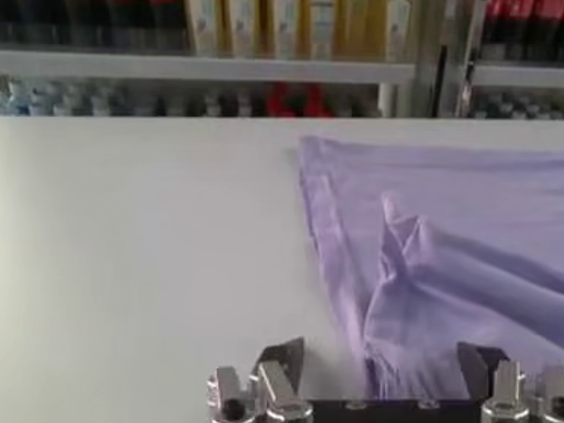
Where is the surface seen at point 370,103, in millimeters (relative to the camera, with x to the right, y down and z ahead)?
(220, -263, 1220)

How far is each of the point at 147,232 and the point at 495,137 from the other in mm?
336

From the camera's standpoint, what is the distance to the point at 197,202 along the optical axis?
1.160 ft

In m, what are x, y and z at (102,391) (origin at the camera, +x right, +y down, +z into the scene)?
(-0.074, 0.076, 0.218)

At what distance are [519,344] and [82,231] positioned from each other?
0.26 meters

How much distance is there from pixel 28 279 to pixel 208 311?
0.10 metres

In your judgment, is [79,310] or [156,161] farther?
[156,161]

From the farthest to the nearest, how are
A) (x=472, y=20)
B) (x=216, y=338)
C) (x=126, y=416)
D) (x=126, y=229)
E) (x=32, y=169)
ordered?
(x=472, y=20) > (x=32, y=169) > (x=126, y=229) > (x=216, y=338) > (x=126, y=416)

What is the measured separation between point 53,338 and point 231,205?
0.467 ft

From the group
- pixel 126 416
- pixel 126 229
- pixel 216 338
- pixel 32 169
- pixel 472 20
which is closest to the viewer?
pixel 126 416

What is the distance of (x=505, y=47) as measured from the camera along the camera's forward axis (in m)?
1.01

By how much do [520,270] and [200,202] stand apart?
213mm

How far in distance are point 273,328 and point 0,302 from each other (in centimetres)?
13.6

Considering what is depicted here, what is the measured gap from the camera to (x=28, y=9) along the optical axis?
3.066 feet

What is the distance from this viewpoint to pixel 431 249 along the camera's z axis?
278 millimetres

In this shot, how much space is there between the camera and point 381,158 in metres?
0.41

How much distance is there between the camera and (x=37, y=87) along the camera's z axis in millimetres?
1188

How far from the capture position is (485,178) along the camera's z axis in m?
0.40

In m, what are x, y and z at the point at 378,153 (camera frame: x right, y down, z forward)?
(0.082, -0.048, 0.417)

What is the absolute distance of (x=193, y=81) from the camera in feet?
3.96

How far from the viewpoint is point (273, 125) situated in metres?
0.48

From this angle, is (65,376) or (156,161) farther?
(156,161)

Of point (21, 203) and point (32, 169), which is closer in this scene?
point (21, 203)
